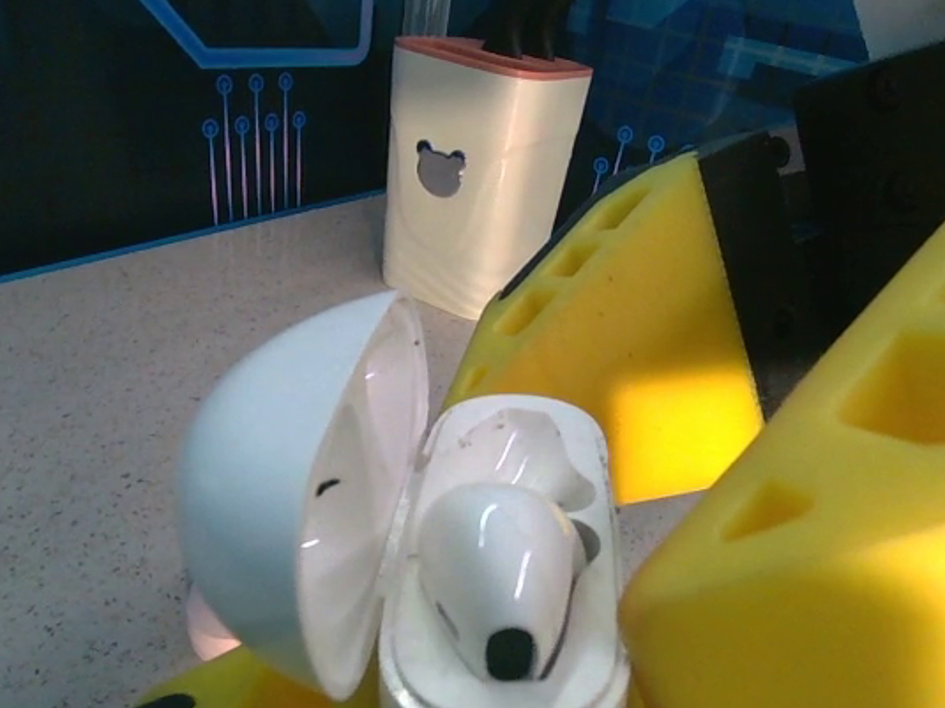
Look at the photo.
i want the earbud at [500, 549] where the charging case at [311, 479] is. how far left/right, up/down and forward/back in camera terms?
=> left 14 mm / up 6 mm / back 2 mm
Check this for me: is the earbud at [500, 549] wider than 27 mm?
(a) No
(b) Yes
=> a
